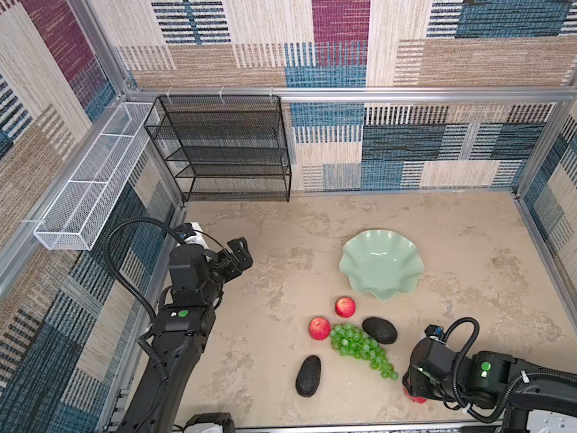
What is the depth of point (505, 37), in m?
0.875
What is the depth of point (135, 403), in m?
0.455
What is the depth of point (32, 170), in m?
0.670
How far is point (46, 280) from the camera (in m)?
0.700
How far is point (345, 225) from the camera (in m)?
1.153
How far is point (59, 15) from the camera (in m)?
0.746
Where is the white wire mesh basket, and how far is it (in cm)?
(74, 220), 71.5 cm
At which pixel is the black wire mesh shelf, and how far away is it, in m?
(211, 147), 1.125 m
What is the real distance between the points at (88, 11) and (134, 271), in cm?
63.9
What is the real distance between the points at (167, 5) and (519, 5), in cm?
80.1
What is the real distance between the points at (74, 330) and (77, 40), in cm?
64.0
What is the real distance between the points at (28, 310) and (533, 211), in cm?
136.8
